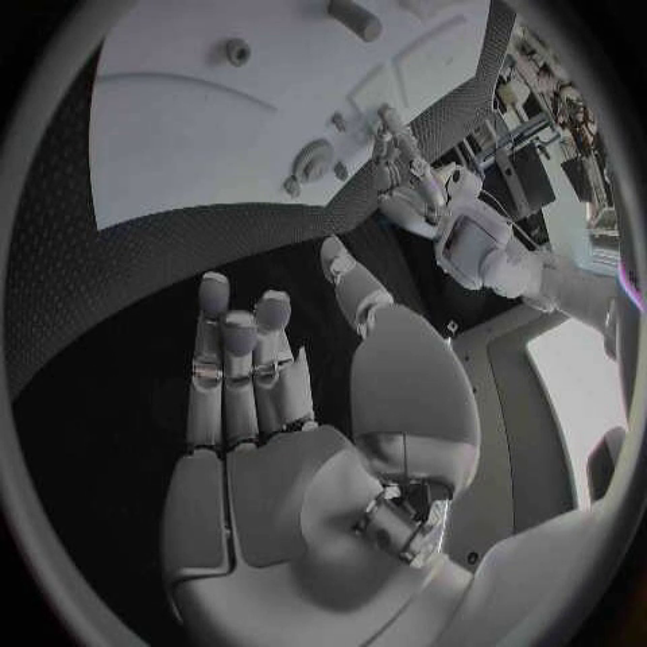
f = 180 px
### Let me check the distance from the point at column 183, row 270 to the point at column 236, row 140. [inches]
7.1 inches.

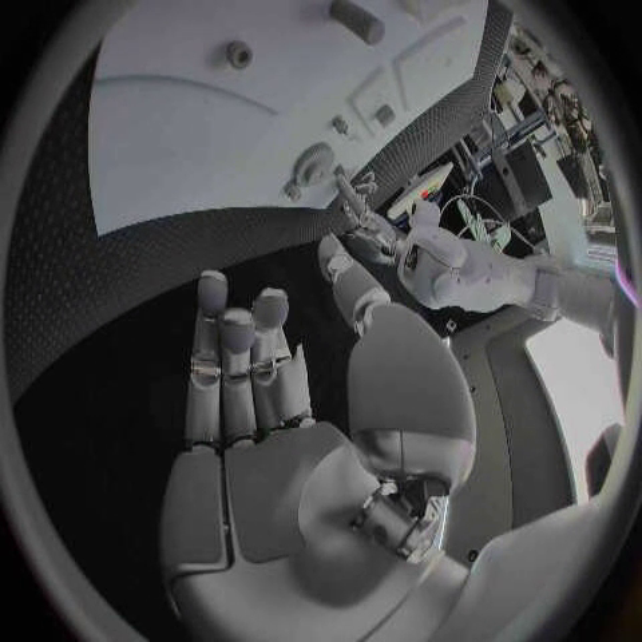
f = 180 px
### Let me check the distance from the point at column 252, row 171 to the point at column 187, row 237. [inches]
3.9 inches.

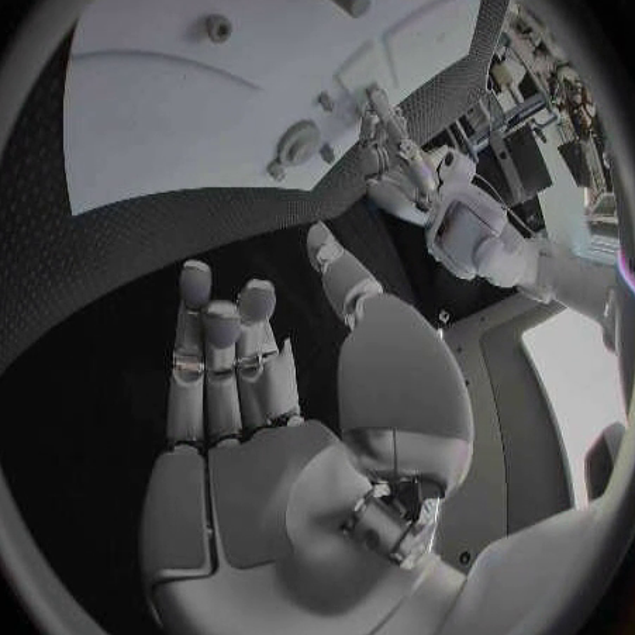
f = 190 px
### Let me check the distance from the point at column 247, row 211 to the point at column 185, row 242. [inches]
4.3 inches.

